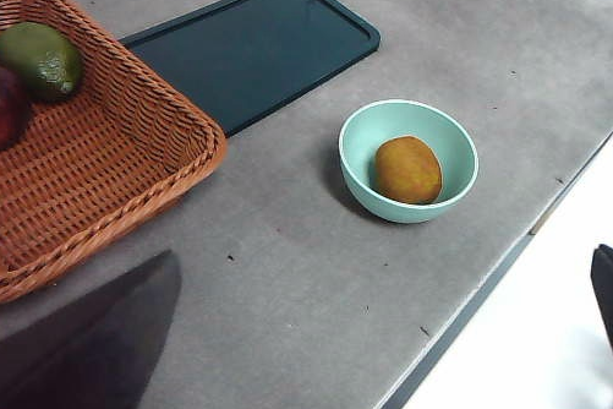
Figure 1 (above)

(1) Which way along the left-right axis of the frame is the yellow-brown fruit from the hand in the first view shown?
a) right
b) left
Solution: a
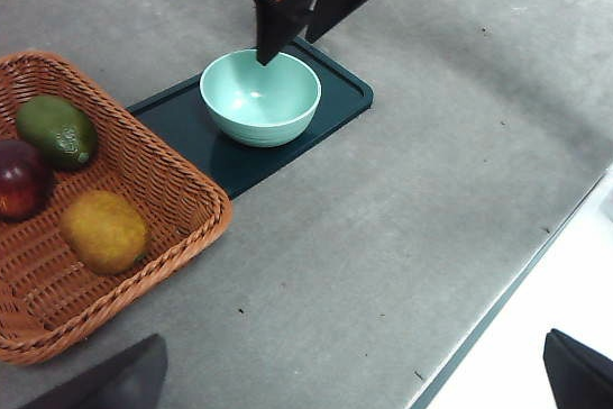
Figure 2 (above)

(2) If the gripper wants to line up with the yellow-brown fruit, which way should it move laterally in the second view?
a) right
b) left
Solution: b
